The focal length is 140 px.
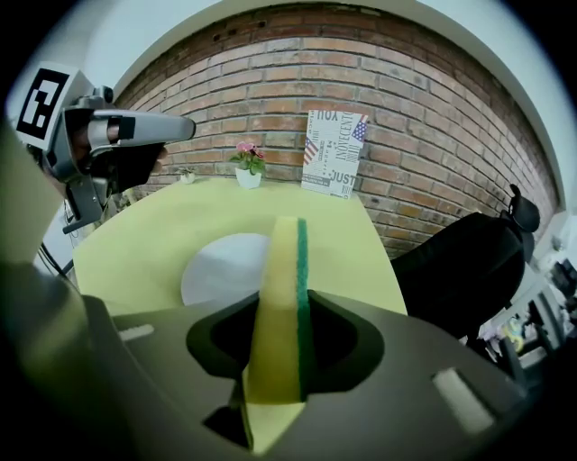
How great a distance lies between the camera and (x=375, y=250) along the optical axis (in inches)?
8.89

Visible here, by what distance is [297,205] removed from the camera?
0.358 metres

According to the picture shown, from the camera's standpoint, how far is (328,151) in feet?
1.207

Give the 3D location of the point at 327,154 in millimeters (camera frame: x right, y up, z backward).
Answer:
(114, 215, -373)

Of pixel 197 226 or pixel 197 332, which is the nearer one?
pixel 197 332

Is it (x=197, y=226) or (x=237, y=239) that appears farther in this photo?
(x=197, y=226)

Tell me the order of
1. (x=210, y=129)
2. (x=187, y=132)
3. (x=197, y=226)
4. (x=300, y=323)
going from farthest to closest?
(x=210, y=129)
(x=197, y=226)
(x=187, y=132)
(x=300, y=323)

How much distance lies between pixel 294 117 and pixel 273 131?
8.5cm

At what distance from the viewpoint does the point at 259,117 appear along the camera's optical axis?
1.305 ft

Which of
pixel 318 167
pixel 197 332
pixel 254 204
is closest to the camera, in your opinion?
pixel 197 332

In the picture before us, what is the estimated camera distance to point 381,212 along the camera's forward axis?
486mm

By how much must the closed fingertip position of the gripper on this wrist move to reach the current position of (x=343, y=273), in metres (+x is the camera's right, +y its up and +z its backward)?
(0.087, -0.017, -0.081)

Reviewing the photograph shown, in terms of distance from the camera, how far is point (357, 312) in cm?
6.4

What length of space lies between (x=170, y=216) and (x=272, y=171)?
0.373m

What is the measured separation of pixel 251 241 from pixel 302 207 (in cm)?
18.0

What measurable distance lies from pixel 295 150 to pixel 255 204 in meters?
0.251

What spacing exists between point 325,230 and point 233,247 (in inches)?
7.01

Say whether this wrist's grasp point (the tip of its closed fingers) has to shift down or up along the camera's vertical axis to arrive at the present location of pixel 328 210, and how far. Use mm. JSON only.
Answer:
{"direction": "up", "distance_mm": 95}

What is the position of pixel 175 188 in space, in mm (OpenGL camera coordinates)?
(-475, 156, -458)

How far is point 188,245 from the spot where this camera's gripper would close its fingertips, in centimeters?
21.1

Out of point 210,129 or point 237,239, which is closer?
point 237,239

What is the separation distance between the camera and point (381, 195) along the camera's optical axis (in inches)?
17.76

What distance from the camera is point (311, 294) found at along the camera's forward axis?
94 millimetres

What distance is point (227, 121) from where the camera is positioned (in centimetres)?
41.9

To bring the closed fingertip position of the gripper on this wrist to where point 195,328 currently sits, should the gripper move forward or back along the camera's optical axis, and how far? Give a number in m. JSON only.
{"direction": "back", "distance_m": 0.062}

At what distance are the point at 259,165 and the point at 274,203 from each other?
0.436ft

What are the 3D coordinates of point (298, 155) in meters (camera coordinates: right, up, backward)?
(0.032, 0.250, -0.448)
